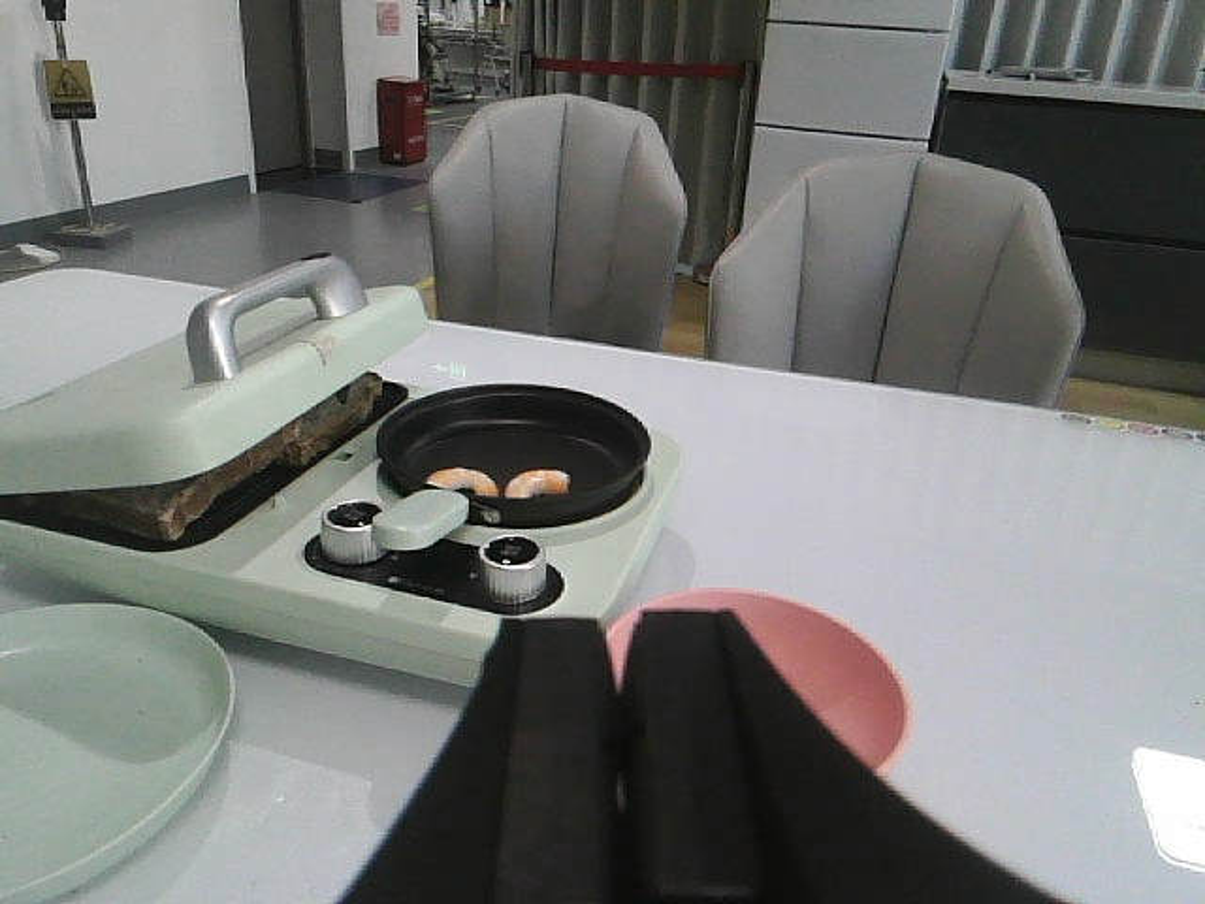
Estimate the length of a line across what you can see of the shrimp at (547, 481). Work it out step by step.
Real span ~ 3.6 cm
Opposite edges: (508, 486), (569, 479)
Span in pixels = sqrt((569 - 508)**2 + (486 - 479)**2) = 61 px
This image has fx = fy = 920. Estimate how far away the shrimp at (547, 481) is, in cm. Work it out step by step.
Distance from the camera = focal length * real span / span in pixels = 920 * 3.6 / 61 = 54.3 cm
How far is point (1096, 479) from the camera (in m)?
0.737
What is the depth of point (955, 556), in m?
0.617
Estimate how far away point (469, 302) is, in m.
1.794
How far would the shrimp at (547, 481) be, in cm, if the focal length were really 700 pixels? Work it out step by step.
Distance from the camera = focal length * real span / span in pixels = 700 * 3.6 / 61 = 41.3 cm
